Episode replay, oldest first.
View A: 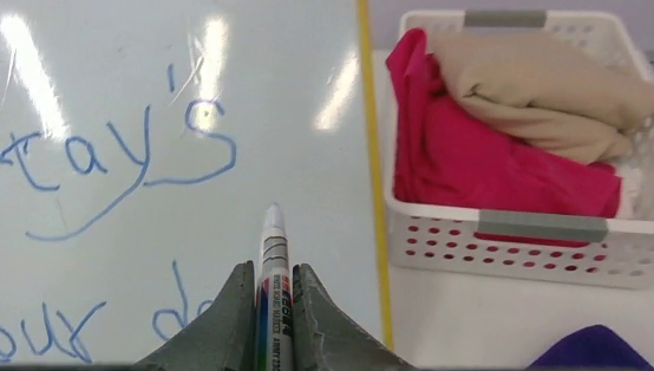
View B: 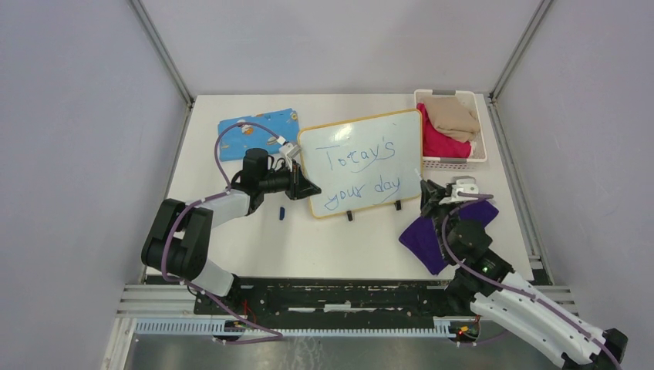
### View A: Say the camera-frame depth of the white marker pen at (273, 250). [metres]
About 0.155 m

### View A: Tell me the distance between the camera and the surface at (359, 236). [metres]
About 0.290 m

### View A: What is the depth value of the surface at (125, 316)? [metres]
About 0.304 m

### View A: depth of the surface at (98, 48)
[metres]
About 0.277 m

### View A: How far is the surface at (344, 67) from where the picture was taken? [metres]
About 0.275 m

